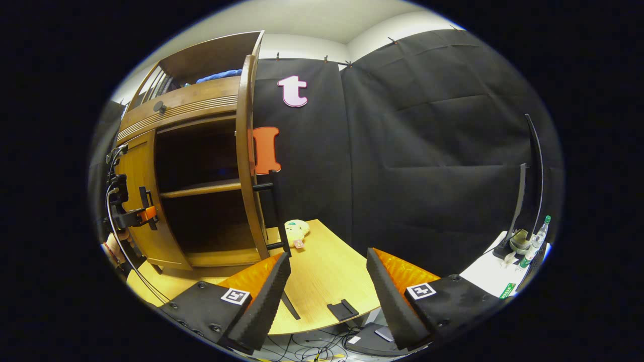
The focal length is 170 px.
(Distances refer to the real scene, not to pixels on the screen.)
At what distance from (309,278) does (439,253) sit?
0.66 meters

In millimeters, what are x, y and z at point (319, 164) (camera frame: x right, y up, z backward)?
(-22, 157, -1091)

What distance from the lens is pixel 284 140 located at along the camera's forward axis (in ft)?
3.26

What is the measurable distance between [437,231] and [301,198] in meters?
0.87

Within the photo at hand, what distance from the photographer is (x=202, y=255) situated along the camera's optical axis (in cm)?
42.6

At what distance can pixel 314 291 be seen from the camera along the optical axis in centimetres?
40.9

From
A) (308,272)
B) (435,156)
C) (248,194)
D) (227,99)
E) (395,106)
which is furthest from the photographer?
(395,106)

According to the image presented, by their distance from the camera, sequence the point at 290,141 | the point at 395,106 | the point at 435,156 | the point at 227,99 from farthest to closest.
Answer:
the point at 290,141 → the point at 395,106 → the point at 435,156 → the point at 227,99

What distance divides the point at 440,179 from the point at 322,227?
75.3 cm

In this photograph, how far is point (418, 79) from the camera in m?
0.56

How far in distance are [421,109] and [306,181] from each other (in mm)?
872

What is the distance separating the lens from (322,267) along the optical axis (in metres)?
0.55

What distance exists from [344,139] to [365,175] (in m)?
0.33

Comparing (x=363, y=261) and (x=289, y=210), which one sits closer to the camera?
(x=363, y=261)

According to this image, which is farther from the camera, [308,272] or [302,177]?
[302,177]

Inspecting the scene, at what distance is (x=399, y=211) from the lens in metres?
0.83

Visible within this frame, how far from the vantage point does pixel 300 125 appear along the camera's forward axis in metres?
1.01

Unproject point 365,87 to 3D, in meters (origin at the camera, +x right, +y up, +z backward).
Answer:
(0.304, 0.792, -0.919)

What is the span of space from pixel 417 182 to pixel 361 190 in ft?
1.39

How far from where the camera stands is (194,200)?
705mm

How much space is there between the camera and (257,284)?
8.0 cm

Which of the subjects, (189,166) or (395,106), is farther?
(395,106)

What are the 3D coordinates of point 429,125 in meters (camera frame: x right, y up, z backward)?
(0.517, 0.327, -0.604)
